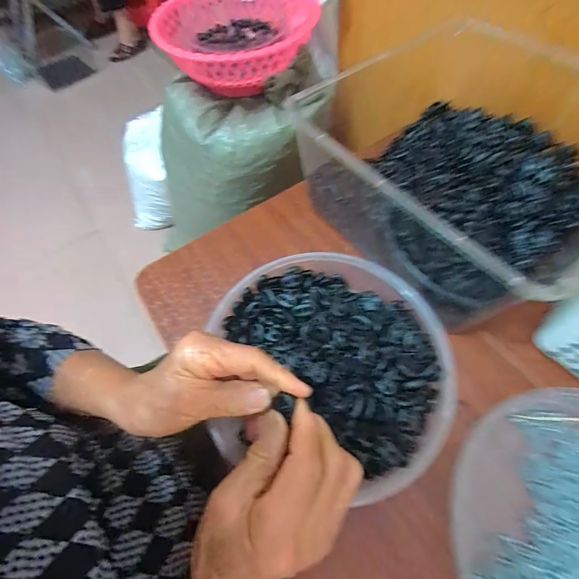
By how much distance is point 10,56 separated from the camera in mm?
1418

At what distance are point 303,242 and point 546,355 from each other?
28.6 centimetres

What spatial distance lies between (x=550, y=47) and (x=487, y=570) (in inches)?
21.97

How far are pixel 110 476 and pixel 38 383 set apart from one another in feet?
0.330

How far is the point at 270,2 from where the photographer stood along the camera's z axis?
0.631 m

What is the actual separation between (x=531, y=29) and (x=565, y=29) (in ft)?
0.119

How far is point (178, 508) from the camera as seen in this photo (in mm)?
298

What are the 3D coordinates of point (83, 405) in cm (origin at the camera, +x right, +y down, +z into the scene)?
(-16.3, 9.0, 25.4)

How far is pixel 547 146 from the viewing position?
1.250 ft

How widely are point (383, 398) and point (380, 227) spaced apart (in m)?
0.161

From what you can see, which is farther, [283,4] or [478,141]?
[283,4]

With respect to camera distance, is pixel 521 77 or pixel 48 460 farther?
pixel 521 77

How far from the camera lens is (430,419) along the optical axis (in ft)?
0.920

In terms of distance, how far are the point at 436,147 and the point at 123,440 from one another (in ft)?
1.689

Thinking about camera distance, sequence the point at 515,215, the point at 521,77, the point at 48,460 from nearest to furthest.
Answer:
1. the point at 48,460
2. the point at 515,215
3. the point at 521,77

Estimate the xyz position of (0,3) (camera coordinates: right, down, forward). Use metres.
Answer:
(-1.506, -1.493, 1.564)

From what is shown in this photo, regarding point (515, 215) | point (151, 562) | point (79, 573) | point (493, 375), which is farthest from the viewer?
point (515, 215)

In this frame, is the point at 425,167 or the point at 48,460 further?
the point at 425,167

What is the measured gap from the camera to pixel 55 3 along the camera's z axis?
5.587 feet

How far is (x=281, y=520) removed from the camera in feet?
0.560

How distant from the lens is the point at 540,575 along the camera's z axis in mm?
245

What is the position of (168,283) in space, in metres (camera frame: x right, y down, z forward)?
(-0.149, -0.009, 0.388)

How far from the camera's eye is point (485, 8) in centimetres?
42.8
